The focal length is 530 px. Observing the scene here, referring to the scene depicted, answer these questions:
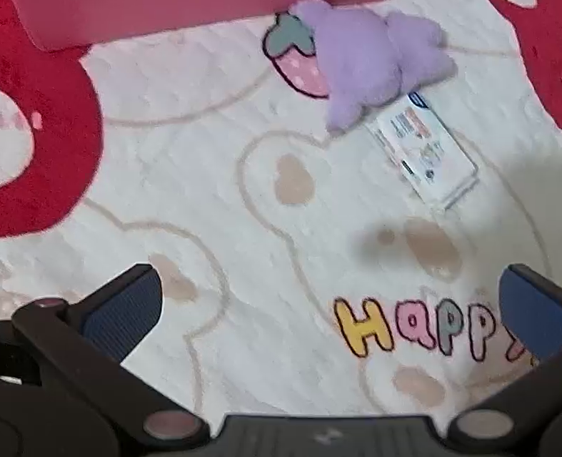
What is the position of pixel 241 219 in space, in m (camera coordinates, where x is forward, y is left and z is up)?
(0.355, 0.026, 0.006)

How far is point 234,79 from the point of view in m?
0.375

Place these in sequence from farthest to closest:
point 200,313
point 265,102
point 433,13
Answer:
point 433,13 > point 265,102 > point 200,313

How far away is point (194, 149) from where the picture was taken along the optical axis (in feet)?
1.181

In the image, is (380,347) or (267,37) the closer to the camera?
(380,347)

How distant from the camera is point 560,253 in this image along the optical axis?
1.260 ft

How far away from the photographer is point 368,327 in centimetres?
35.2

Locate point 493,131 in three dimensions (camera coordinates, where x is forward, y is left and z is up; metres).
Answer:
(0.397, -0.170, 0.075)

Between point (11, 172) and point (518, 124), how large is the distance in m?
0.391

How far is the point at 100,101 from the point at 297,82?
14.5 centimetres

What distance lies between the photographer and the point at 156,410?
0.070 m

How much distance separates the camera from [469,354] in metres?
0.358

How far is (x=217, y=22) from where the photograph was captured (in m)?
0.381

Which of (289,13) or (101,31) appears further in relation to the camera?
(289,13)

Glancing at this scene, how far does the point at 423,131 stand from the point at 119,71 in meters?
0.225

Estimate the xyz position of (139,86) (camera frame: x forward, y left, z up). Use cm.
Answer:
(36.2, 10.3, 9.9)

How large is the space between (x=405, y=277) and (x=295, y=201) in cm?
9.2

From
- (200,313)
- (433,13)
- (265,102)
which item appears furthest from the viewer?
(433,13)

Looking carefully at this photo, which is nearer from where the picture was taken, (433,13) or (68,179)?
(68,179)

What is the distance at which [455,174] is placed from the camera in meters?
0.367

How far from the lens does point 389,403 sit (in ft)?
1.123

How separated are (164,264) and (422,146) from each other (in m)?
0.196

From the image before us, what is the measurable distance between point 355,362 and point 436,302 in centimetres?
7.1
